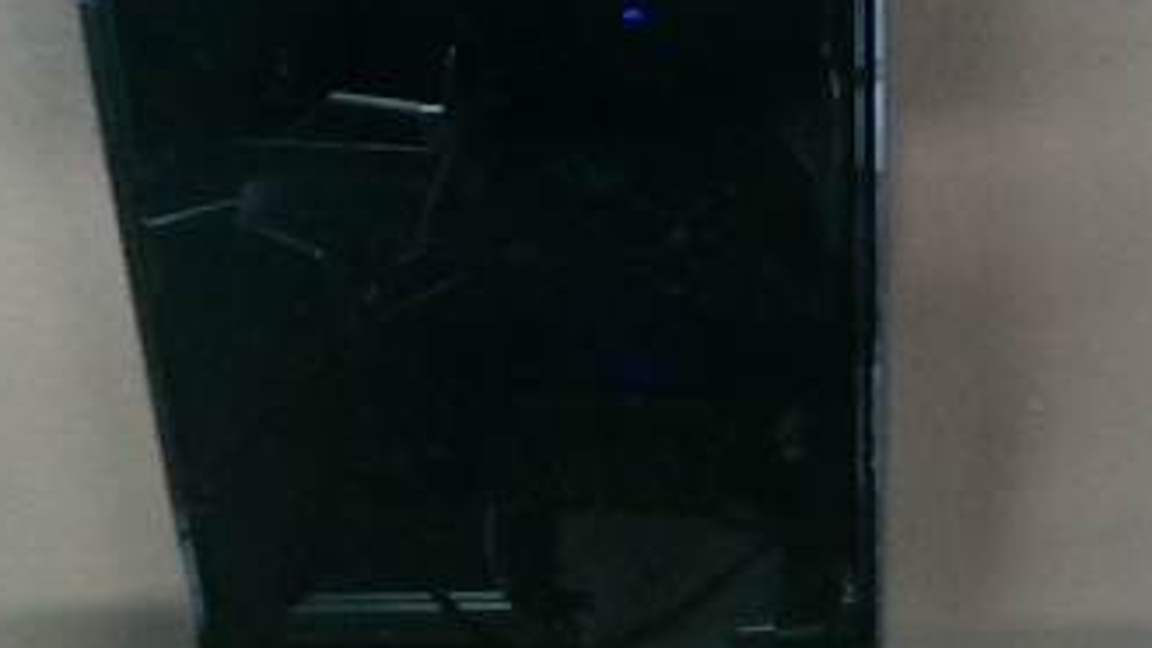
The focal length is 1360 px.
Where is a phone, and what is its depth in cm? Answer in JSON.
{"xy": [495, 194], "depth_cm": 11.5}
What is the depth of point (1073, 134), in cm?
13.4
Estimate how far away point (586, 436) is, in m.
0.122
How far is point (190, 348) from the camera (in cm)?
12.0
